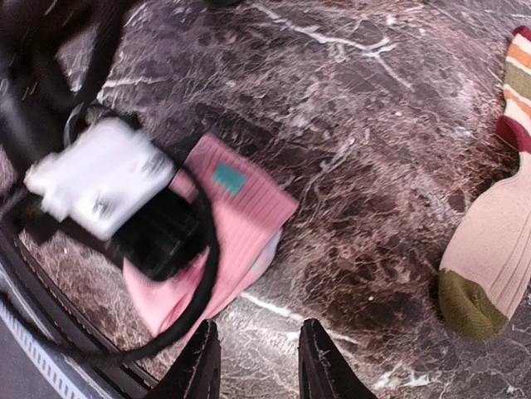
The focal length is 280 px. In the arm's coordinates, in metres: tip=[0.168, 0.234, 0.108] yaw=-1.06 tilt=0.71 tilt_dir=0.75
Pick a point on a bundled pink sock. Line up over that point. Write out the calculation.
Bundled pink sock: pixel (251, 207)
Going straight down, the gripper lands at: (287, 306)
Gap right in the picture ≈ -0.018 m
Gap up in the picture ≈ 0.065 m
Picture right, in the arm's axes = (cos(yaw), sin(yaw)) = (cos(-1.06), sin(-1.06)) = (0.489, -0.872)
Picture up, in the arm's axes = (-sin(yaw), cos(yaw)) = (0.872, 0.489)
Move = gap right · picture right + gap up · picture up = -0.018 · (0.489, -0.872) + 0.065 · (0.872, 0.489) = (0.048, 0.047) m
Target = tip + move = (0.168, 0.234) + (0.048, 0.047) = (0.216, 0.281) m
Length of the move = √(0.048² + 0.047²) = 0.067 m
Lined up before moving (within 0.02 m)? 0.067 ≥ 0.02, so no
